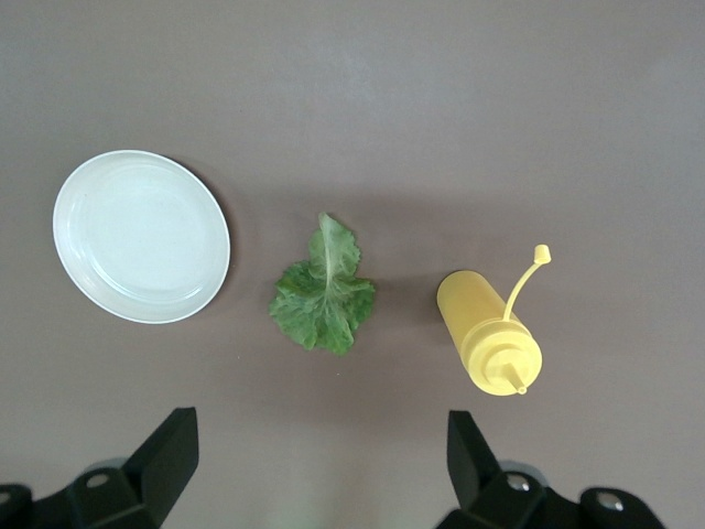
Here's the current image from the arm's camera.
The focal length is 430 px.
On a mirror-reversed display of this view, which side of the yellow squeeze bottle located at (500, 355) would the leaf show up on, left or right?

right

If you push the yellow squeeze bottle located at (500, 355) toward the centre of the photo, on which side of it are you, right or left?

right

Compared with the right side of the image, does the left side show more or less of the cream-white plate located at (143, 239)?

more

